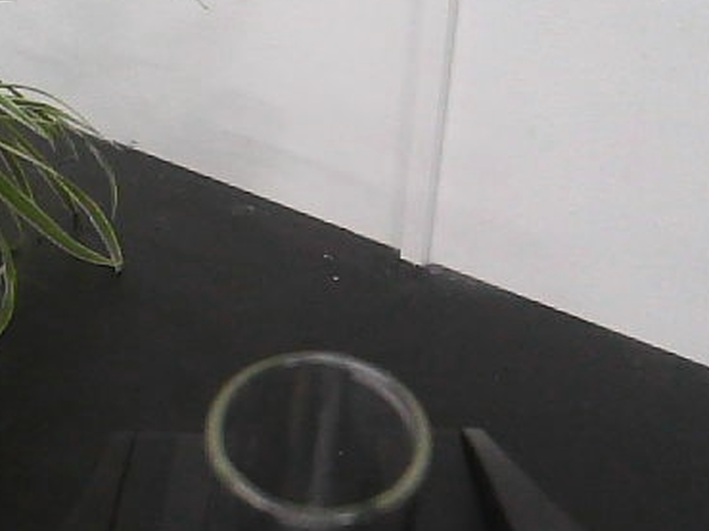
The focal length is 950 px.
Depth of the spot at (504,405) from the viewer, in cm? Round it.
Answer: 75 cm.
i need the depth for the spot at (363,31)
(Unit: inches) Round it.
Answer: 35 in.
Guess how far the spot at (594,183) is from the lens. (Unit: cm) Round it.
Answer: 81 cm.
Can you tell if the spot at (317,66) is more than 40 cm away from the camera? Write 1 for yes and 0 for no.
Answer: 1
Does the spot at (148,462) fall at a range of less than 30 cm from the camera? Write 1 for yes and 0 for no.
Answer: 1
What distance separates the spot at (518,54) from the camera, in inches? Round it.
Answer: 32 in.
